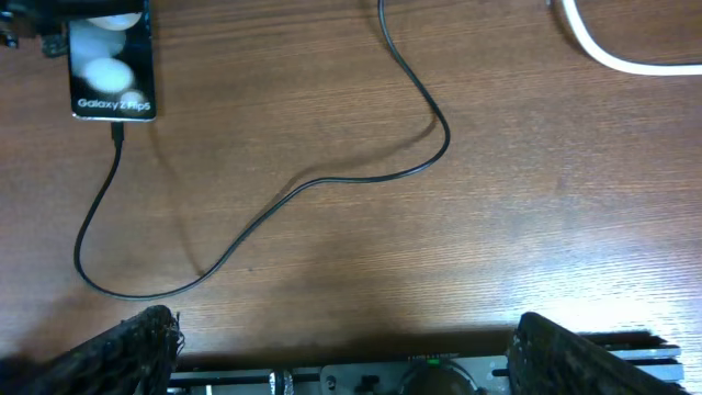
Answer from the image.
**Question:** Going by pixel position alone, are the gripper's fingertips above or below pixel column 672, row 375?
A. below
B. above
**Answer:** B. above

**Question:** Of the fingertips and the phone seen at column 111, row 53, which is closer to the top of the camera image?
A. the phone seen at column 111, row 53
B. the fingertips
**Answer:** A. the phone seen at column 111, row 53

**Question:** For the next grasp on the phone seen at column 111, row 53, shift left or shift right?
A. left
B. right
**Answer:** A. left

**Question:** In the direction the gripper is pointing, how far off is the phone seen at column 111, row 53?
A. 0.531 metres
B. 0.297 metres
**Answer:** B. 0.297 metres

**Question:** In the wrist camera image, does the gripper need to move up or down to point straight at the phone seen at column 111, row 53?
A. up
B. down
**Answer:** A. up

